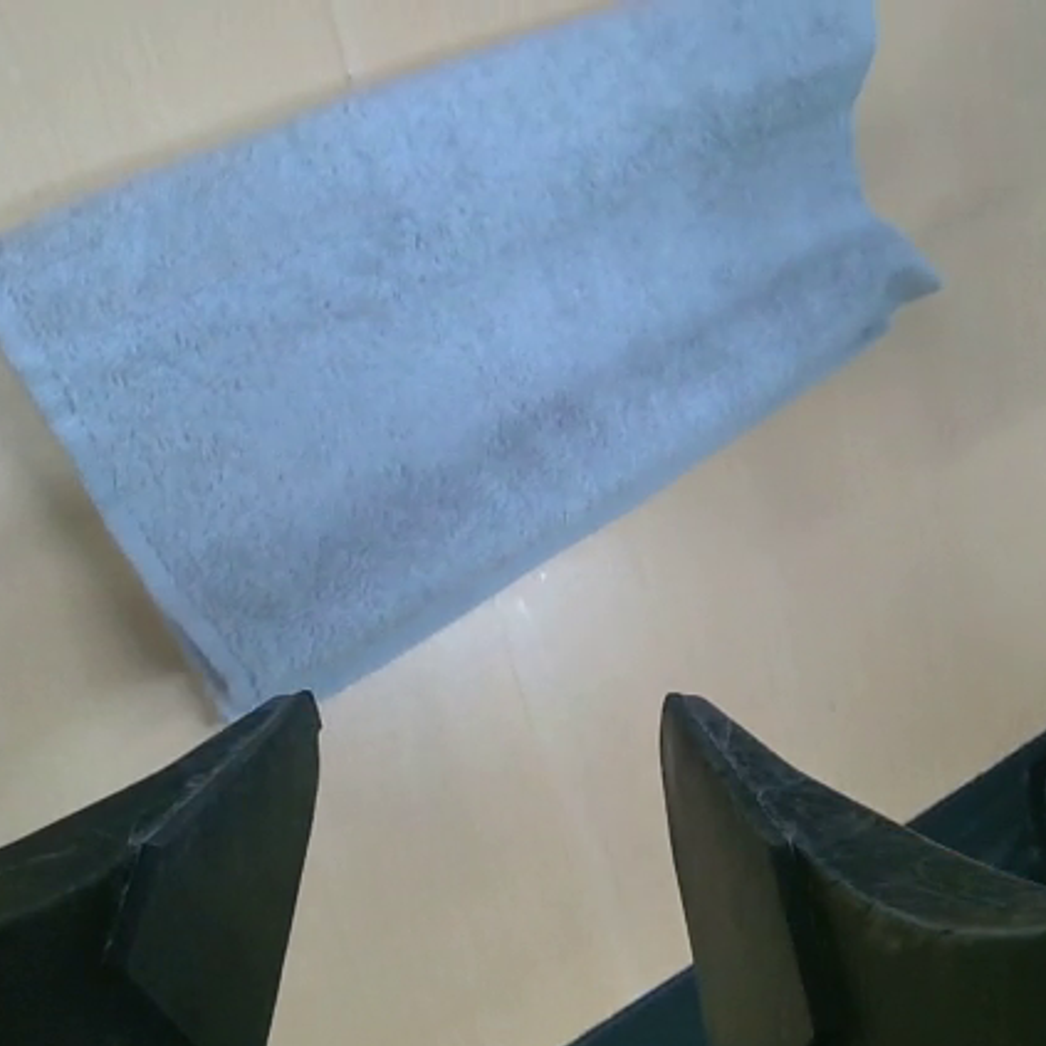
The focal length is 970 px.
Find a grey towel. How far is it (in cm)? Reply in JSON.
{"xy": [362, 357], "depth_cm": 25.5}
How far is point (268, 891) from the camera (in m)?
0.124
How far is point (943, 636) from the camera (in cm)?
38.2
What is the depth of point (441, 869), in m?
0.283
